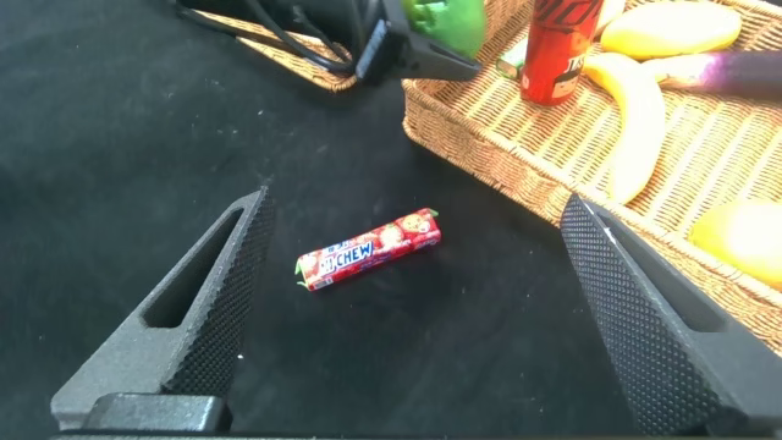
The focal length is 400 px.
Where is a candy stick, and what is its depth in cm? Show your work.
Location: (365, 248)
Edges: (302, 275), (437, 223)
Size in pixels = sqrt((437 - 302)^2 + (275 - 223)^2) = 145 px
Actual size ≈ 12.8 cm
Distance = focal length * actual size / size in pixels = 400 * 12.8 / 145 = 35.3 cm
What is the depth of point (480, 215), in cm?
38.2
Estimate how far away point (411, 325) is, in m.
0.336
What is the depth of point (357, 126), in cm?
44.1
